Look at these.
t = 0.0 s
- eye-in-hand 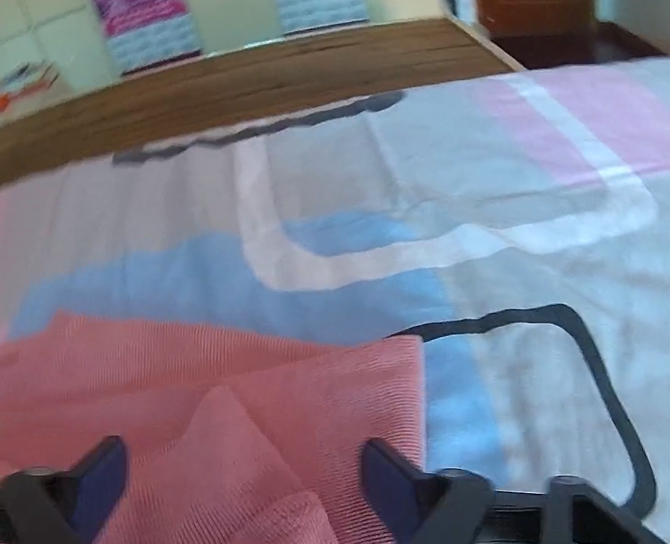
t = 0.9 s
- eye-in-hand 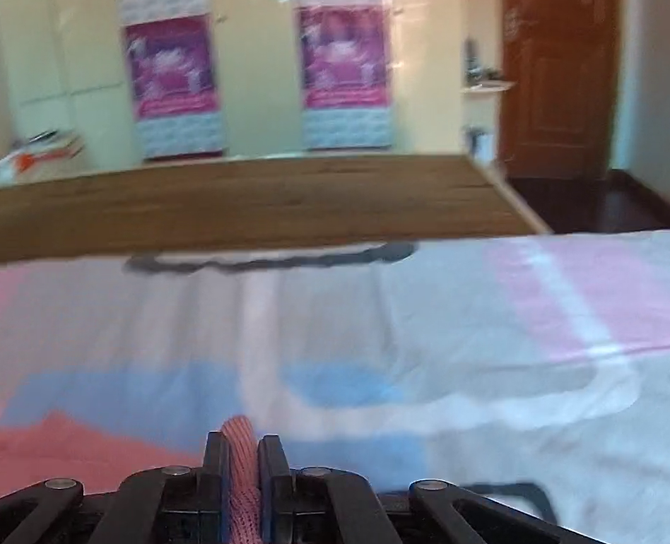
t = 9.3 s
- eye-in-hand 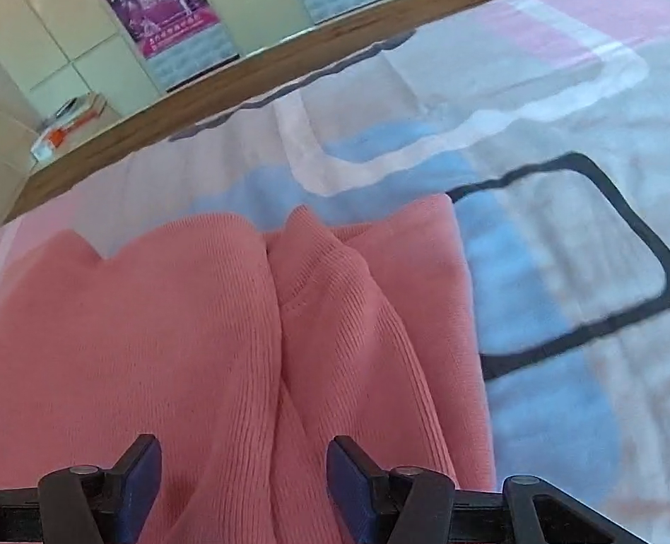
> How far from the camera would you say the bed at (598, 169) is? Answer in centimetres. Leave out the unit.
23.1
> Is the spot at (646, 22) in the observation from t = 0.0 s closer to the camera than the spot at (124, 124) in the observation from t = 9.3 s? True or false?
False.
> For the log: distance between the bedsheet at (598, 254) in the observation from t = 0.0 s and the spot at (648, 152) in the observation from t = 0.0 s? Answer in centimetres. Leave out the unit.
12.2
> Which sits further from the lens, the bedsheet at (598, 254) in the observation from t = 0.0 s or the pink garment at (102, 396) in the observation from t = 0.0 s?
bedsheet
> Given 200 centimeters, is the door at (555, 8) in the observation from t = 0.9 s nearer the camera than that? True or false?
False.
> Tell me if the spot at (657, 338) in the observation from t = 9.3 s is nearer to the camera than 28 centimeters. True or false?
True.
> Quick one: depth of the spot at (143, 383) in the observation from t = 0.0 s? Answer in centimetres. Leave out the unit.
21.9
